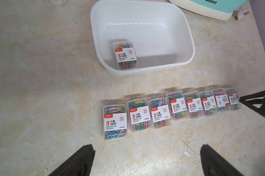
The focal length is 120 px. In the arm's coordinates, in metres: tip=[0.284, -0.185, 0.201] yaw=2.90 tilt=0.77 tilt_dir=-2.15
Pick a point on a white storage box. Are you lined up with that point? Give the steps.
White storage box: at (188, 42)
Where the gripper would land, going straight down: (120, 131)
Error right in the picture: about 0.168 m
Error up in the picture: about 0.213 m
Picture right, in the arm's axes = (cos(yaw), sin(yaw)) = (cos(2.90), sin(2.90)) = (-0.971, 0.239)
Picture up, in the arm's axes = (-sin(yaw), cos(yaw)) = (-0.239, -0.971)
Move = error right * picture right + error up * picture up = 0.168 * (-0.971, 0.239) + 0.213 * (-0.239, -0.971) = (-0.214, -0.167) m
Goal = tip + move = (0.284, -0.185) + (-0.214, -0.167) = (0.070, -0.352) m
Distance to move = sqrt((-0.214)^2 + (-0.167)^2) = 0.271 m
Lined up (within 0.02 m)? 0.271 >= 0.02, so no
